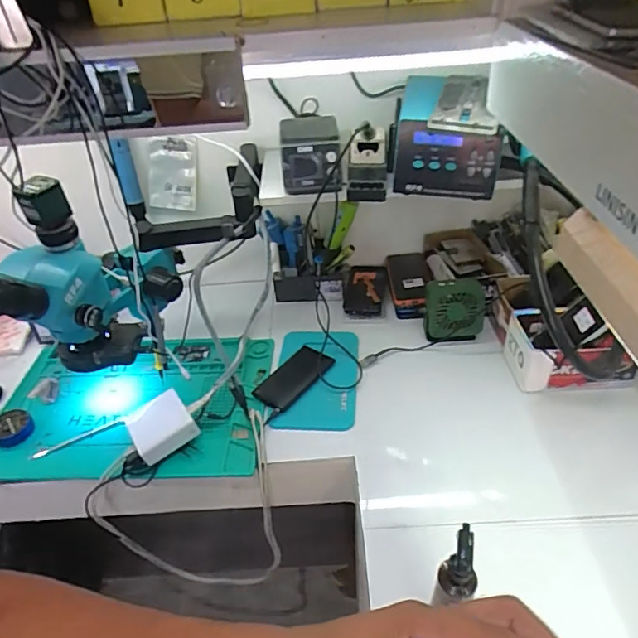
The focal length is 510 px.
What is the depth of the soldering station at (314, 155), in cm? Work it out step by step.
Opposite edges: (312, 115), (311, 193)
Physical size across the line of sight ≈ 12.3 cm
Size in pixels = √((312 - 311)² + (193 - 115)²) = 78 px
Depth = focal length · physical size / size in pixels = 510 · 12.3 / 78 = 80.4 cm
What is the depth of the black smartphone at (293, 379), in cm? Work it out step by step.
Opposite edges: (265, 406), (322, 352)
Physical size across the line of sight ≈ 13.1 cm
Size in pixels = √((322 - 265)² + (406 - 352)²) = 79 px
Depth = focal length · physical size / size in pixels = 510 · 13.1 / 79 = 84.6 cm
